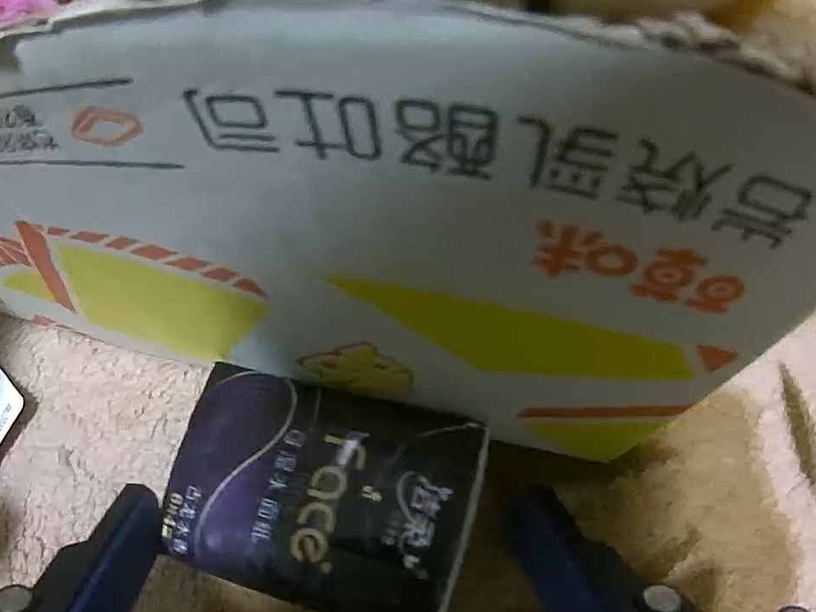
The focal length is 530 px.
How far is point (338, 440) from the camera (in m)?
0.107
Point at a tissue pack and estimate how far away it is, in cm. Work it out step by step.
Location: (332, 501)
Edge pixels: (291, 603), (353, 394)
Size in the image = √((353 - 291)² + (603 - 394)²) = 218 px
Actual size ≈ 4.5 cm
Distance from the camera = focal length × actual size / size in the image = 530 × 4.5 / 218 = 10.9 cm
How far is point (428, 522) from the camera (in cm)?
9.8
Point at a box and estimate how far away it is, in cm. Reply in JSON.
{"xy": [339, 209], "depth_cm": 5.5}
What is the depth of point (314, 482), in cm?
10.3
